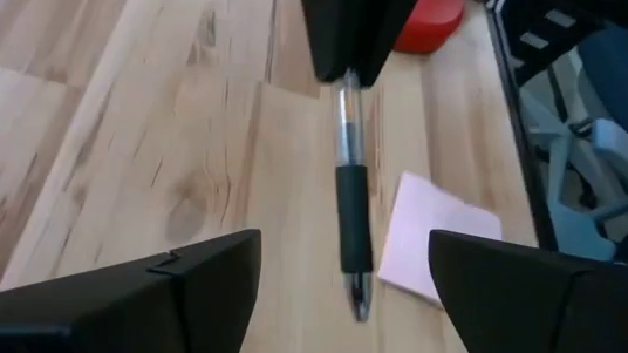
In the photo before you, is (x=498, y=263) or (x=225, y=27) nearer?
(x=498, y=263)

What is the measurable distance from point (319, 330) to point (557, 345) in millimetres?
154

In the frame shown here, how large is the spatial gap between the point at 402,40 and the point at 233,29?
0.14 meters

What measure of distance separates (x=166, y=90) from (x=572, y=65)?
2548mm

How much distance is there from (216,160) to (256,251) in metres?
0.13

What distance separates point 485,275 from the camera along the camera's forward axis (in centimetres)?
8.2

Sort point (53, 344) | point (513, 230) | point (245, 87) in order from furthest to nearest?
1. point (513, 230)
2. point (245, 87)
3. point (53, 344)

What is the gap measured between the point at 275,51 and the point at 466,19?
0.775ft

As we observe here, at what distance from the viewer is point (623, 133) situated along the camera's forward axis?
0.78 m

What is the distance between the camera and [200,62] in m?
0.24

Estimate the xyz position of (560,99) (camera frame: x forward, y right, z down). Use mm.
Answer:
(2048, 1342, -421)

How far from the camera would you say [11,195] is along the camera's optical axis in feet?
0.57

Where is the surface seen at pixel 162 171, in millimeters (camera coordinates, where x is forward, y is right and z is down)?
(205, -82, -2)

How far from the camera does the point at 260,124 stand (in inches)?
9.55

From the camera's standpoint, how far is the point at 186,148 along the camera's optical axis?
21.7 cm

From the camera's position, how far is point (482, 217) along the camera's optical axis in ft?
0.86

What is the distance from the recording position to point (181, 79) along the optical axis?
23.5 cm

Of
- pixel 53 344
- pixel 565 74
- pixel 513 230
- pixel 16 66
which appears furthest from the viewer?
pixel 565 74

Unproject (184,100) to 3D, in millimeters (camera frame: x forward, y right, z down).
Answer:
(229, -78, -46)

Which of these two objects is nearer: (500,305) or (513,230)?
(500,305)

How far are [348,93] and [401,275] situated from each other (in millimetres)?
136

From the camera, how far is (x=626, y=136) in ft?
2.54

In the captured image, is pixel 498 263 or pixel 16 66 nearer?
pixel 498 263
